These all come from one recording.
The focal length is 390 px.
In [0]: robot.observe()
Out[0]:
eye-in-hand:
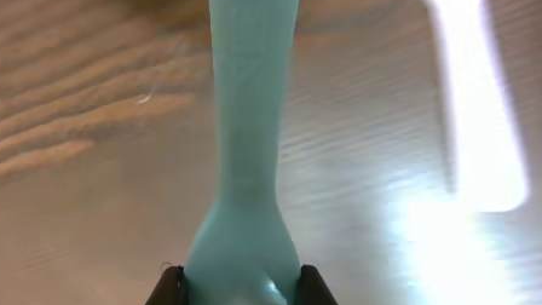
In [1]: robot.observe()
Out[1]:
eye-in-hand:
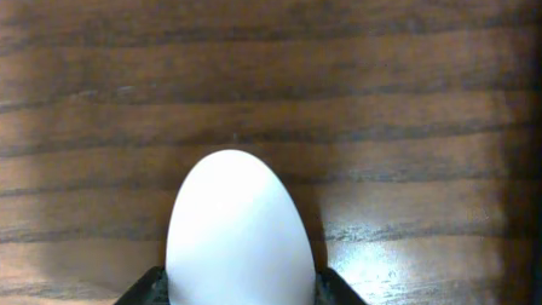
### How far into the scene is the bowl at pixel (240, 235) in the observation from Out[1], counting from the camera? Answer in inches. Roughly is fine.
3

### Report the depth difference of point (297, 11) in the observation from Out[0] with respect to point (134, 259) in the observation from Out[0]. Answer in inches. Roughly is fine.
-2

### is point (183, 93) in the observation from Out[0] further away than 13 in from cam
no

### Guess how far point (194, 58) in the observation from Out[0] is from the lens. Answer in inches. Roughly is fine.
7

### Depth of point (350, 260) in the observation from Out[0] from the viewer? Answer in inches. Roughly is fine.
9

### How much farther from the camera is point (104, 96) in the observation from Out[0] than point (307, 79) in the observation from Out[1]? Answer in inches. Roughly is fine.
4

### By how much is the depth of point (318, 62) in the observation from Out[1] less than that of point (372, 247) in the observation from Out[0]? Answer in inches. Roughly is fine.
5

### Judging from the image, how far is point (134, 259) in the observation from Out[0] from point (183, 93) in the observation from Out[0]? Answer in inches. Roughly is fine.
4

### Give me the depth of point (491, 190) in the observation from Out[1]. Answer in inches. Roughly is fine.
4

